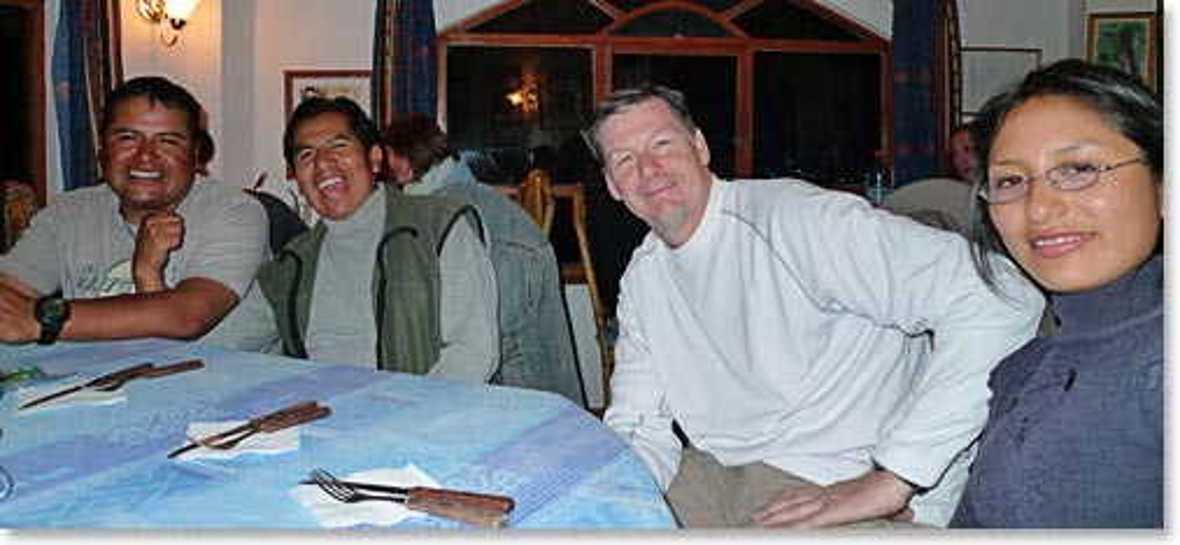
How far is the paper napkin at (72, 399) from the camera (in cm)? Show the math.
Edge pixels: (16, 401), (124, 390)
True size ≈ 11.7 cm
Size in the image = sqrt((124 - 16)^2 + (401 - 390)^2) = 109 px
Focal length ≈ 940 px
Distance from the camera = focal length * true size / size in the image = 940 * 11.7 / 109 = 100.9 cm
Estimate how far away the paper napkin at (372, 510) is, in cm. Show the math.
Edge pixels: (300, 504), (439, 483)
True size ≈ 10.5 cm
Size in the image = sqrt((439 - 300)^2 + (504 - 483)^2) = 141 px
Distance from the camera = focal length * true size / size in the image = 940 * 10.5 / 141 = 70.0 cm
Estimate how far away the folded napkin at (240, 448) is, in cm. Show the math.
Edge pixels: (183, 441), (300, 438)
True size ≈ 10.6 cm
Size in the image = sqrt((300 - 183)^2 + (441 - 438)^2) = 117 px
Distance from the camera = focal length * true size / size in the image = 940 * 10.6 / 117 = 85.2 cm
